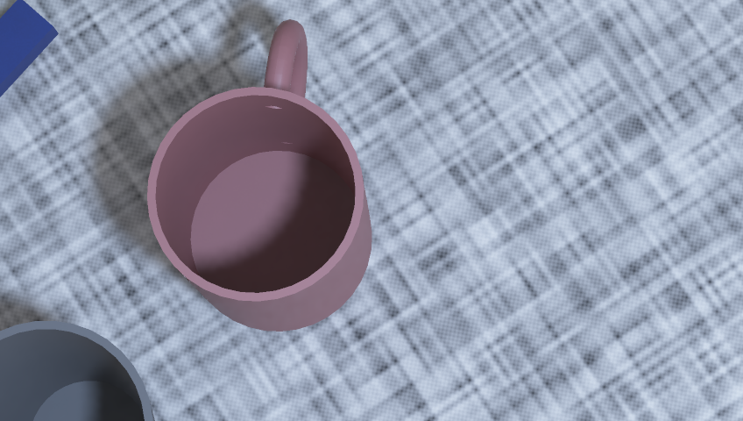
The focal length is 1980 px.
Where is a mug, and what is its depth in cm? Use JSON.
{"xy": [264, 199], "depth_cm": 81.0}
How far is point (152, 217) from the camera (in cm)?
70.2
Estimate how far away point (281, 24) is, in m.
0.740
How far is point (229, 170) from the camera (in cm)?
81.3
